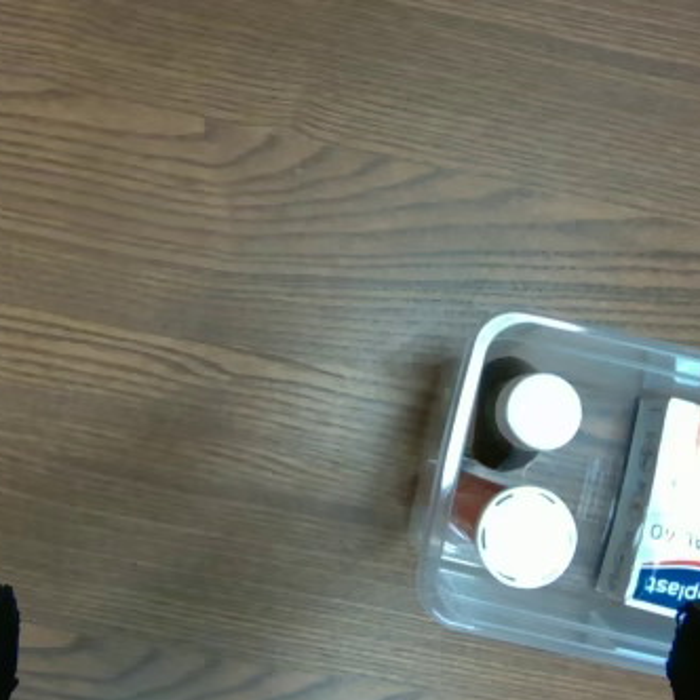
The white cap at pixel [530, 530] has a width of 34 millimeters.
The range from the camera to the white cap at pixel [530, 530] is 231 millimeters.
